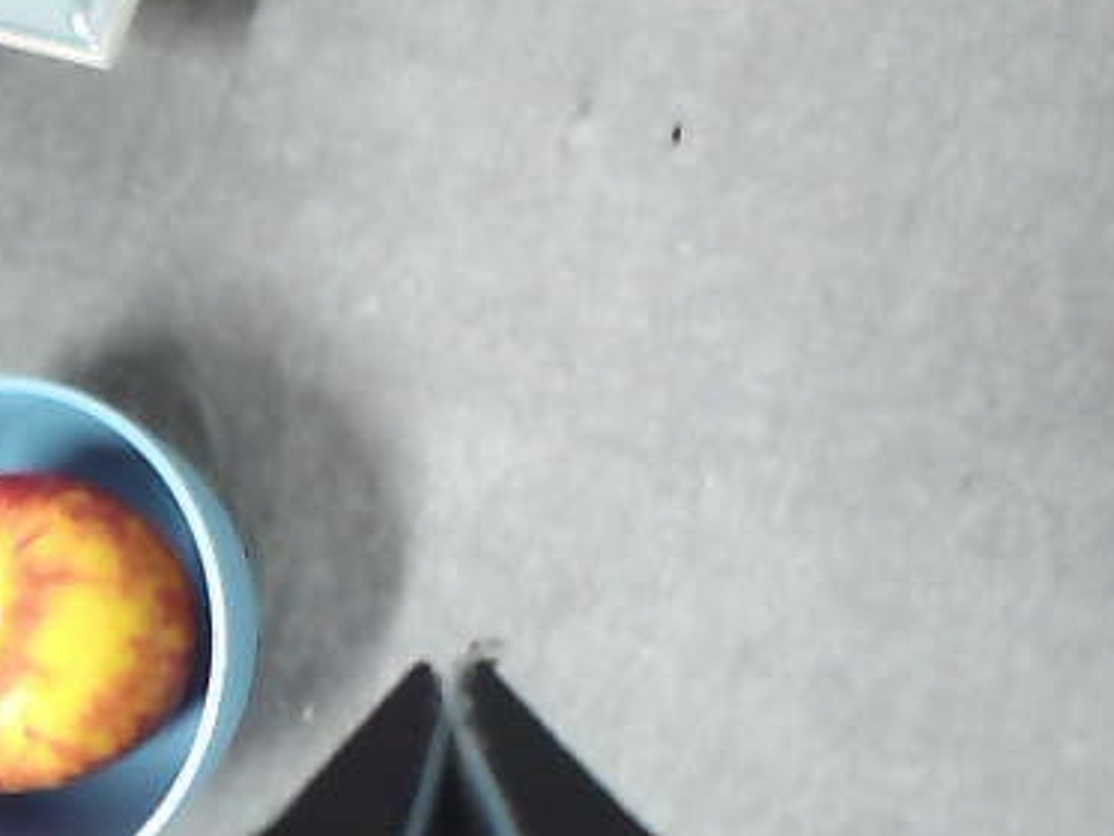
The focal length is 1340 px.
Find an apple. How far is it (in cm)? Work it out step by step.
Position in the image: (19, 631)
Opposite edges: (20, 476), (20, 789)
Apparent size = 789 − 476 = 313 px
Physical size ≈ 7.1 cm
Depth = focal length × physical size / apparent size = 1340 × 7.1 / 313 = 30.4 cm
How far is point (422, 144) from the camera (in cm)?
34.7
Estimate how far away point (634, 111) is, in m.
0.331
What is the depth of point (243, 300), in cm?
35.9
